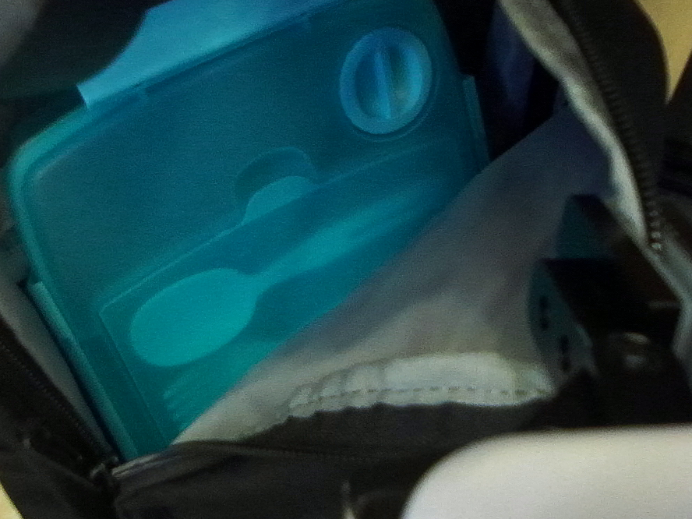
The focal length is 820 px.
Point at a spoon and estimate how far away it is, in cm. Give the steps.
Pixel: (193, 317)
Edge pixels: (133, 347), (412, 208)
Size in pixels = sqrt((412 - 133)**2 + (347 - 208)**2) = 312 px
Real size ~ 12.9 cm
Depth = focal length * real size / size in pixels = 820 * 12.9 / 312 = 33.9 cm
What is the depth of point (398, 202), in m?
0.346
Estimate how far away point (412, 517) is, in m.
0.076
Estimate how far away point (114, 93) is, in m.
0.285
